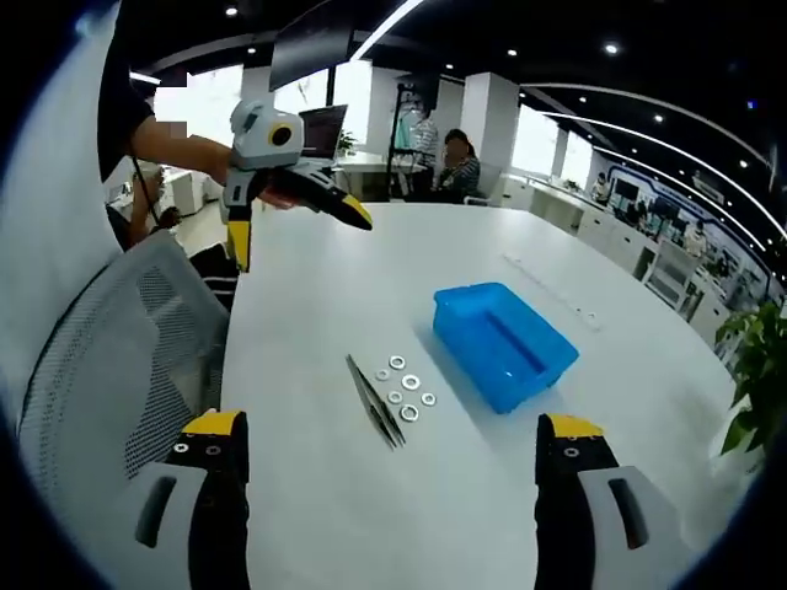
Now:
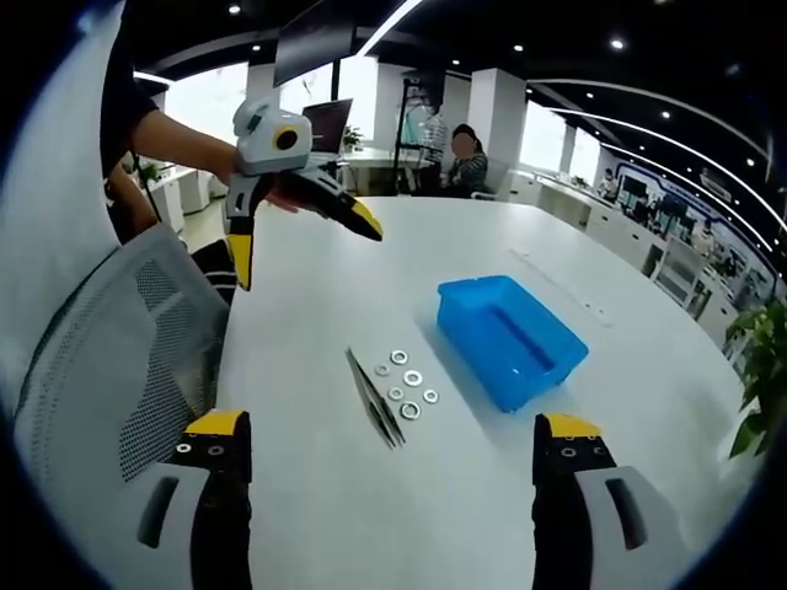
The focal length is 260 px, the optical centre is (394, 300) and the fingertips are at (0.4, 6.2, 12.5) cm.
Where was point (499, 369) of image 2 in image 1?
[493, 372]
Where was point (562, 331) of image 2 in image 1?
[553, 335]
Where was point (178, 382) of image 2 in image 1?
[178, 386]
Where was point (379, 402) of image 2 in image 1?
[379, 405]
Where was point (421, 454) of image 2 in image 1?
[419, 454]
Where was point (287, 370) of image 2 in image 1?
[287, 375]
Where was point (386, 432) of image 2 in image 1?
[387, 433]
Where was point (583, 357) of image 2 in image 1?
[573, 360]
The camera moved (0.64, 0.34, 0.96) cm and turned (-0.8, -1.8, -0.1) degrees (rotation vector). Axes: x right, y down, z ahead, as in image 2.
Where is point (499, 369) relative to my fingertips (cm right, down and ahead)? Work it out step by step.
In image 1: (493, 372)
Lens distortion: small
With the camera's turn undone = (493, 372) rotated by (0.8, 1.8, 0.1) degrees = (502, 369)
Shift in x = 502 − 499 = 3 px, too small to triangulate
Estimated depth ≈ 22.6 cm
Right of the camera ≈ 9.9 cm
Down from the camera ≈ 6.5 cm
Offset = (right, down, depth) − fingertips = (9.9, 6.5, 22.6) − (0.4, 6.2, 12.5) = (9.5, 0.3, 10.1) cm
Between the fingers? no
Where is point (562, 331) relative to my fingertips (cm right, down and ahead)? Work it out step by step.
In image 1: (553, 335)
Lens distortion: too large to triangulate
Estimated depth ≈ 26.2 cm
Right of the camera ≈ 20.0 cm
Down from the camera ≈ 3.7 cm
Offset = (right, down, depth) − fingertips = (20.0, 3.7, 26.2) − (0.4, 6.2, 12.5) = (19.6, -2.5, 13.7) cm
Between the fingers? no
